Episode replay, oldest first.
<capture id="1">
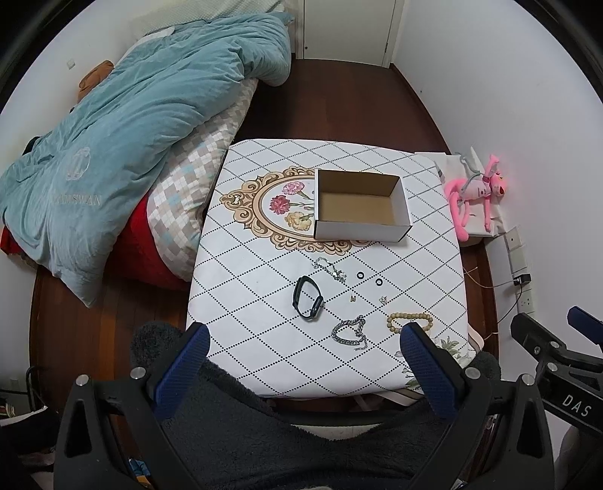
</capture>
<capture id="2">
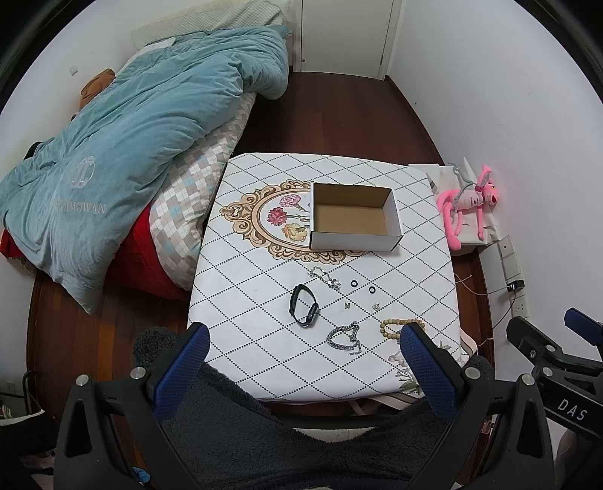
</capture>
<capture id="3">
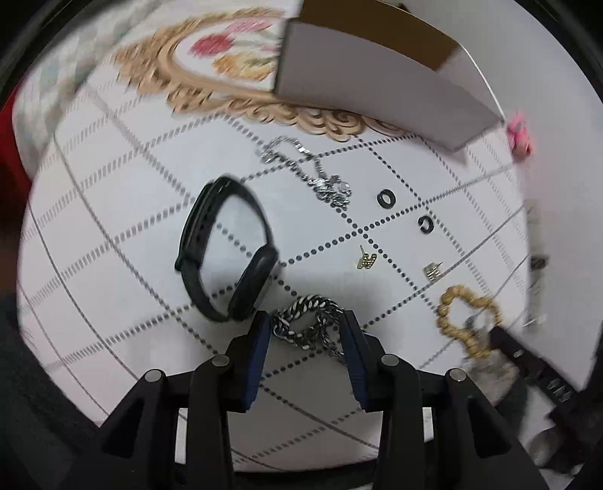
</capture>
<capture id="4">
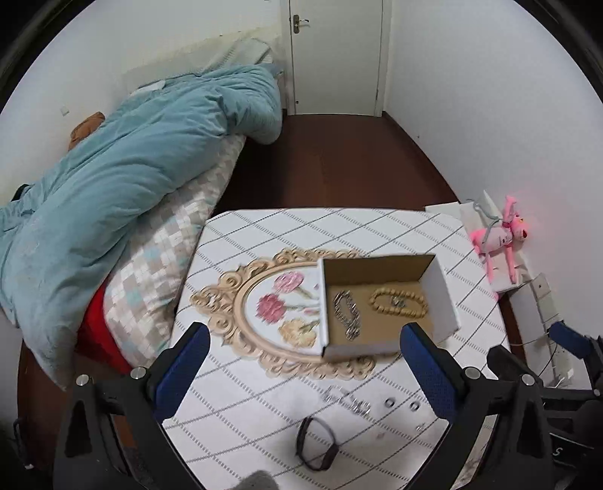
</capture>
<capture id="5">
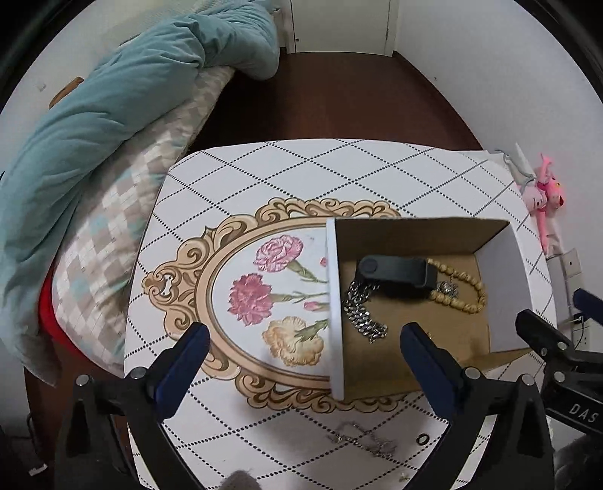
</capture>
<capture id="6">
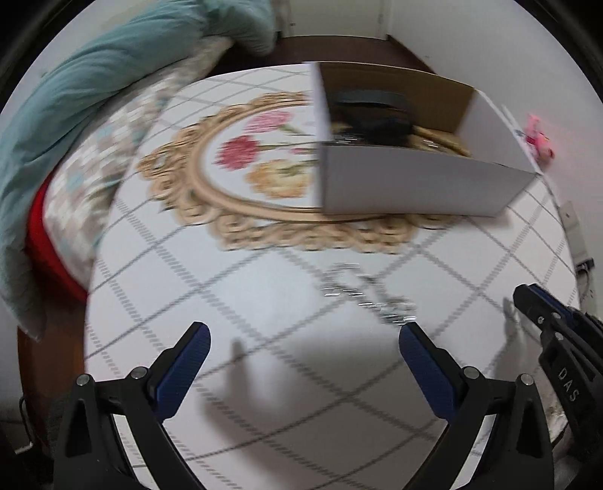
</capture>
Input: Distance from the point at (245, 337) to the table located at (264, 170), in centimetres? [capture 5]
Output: 19.6 cm
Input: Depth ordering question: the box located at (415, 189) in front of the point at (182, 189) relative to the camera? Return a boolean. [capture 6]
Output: true
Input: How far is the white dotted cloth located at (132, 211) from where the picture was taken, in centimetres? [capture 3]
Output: 11.6 cm
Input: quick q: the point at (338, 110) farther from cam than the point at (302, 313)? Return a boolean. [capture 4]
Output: true
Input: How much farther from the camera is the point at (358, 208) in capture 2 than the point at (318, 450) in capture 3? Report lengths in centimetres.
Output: 39.3 cm
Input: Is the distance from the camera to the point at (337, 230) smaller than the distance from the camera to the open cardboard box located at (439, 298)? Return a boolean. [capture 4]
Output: false
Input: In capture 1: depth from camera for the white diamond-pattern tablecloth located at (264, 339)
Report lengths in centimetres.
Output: 38.1 cm
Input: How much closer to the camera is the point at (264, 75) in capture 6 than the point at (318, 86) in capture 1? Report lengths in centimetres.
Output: 114.9 cm
